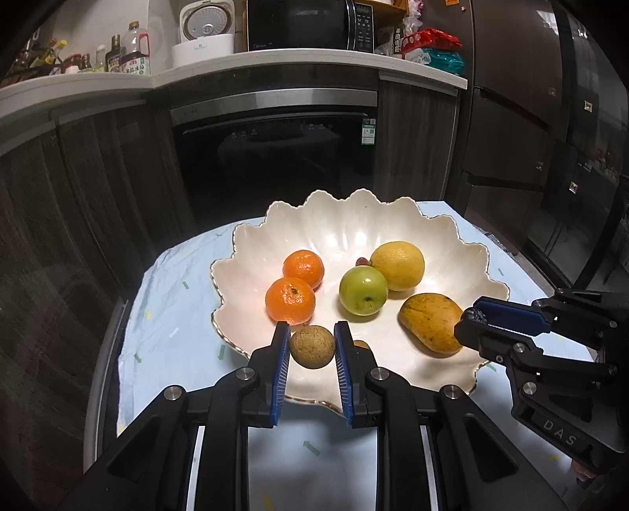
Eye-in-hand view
How far off is pixel x=208, y=290 from whoever took this picture, in m?
0.270m
How far away does pixel x=284, y=233 sit from the point where this was shot, in m?
0.293m
Does pixel x=477, y=308 or pixel x=516, y=274 sit farther from the camera?
pixel x=516, y=274
How much depth separates pixel x=251, y=325 from pixel x=201, y=114, in m?
0.297m
is pixel x=502, y=372 closer than 0.084m to the camera
Return a boolean.
false
